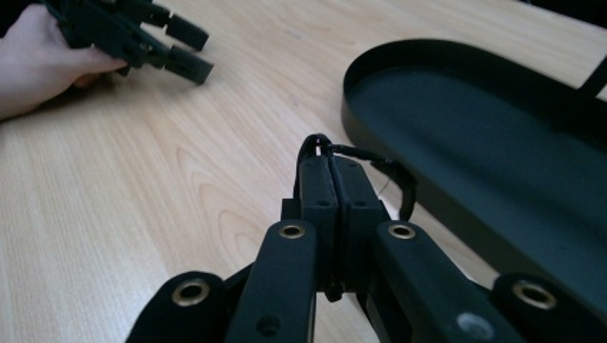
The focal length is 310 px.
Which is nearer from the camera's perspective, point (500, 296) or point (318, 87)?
point (500, 296)

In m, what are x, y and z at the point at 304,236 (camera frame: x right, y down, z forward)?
(0.000, 0.015, 0.071)

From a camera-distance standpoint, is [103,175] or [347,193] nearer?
[347,193]

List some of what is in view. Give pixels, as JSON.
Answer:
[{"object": "thin black cord", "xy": [400, 172]}]

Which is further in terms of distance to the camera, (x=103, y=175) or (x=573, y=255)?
(x=103, y=175)

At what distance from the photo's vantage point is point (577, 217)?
0.647 feet

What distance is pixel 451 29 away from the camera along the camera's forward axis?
0.362 meters

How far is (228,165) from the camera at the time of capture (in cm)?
23.8

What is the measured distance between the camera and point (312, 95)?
0.955 ft

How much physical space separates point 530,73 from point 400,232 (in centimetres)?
25.7

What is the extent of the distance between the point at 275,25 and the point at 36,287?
13.55 inches

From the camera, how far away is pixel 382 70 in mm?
304

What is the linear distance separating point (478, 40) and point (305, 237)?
374 millimetres

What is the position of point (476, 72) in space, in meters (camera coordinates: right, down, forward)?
(0.160, -0.092, 0.286)

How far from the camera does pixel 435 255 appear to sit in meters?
0.064

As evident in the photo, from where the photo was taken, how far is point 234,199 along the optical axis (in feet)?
0.716

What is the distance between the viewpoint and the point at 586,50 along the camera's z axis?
0.325 meters

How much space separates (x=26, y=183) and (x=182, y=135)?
0.389 feet
